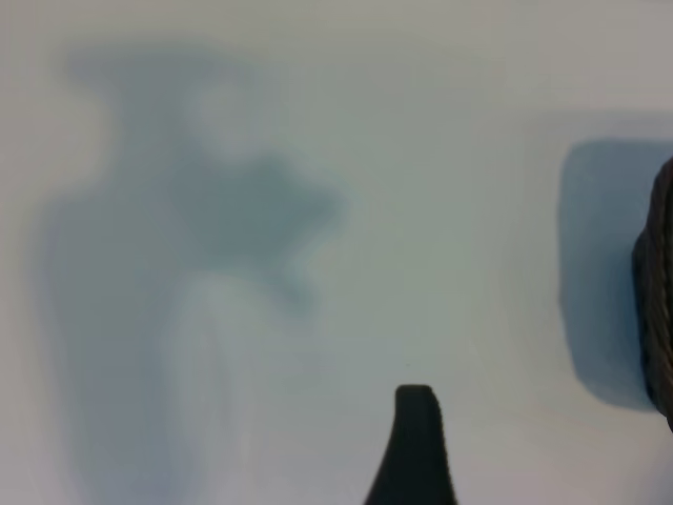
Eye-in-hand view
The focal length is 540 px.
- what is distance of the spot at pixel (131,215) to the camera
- 42.5 cm
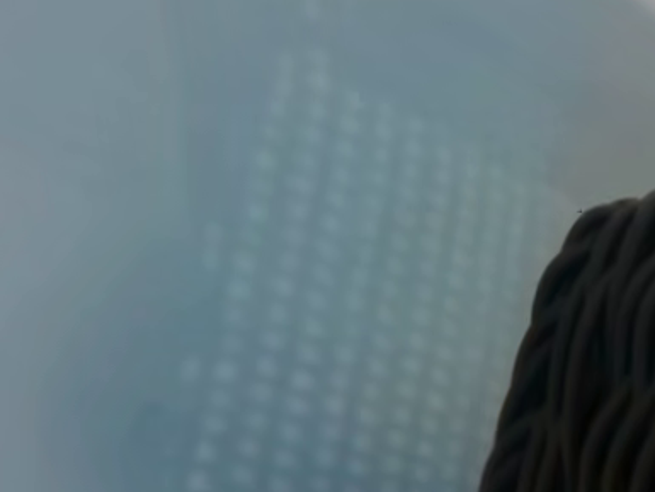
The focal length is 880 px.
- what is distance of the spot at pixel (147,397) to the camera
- 21.6 cm
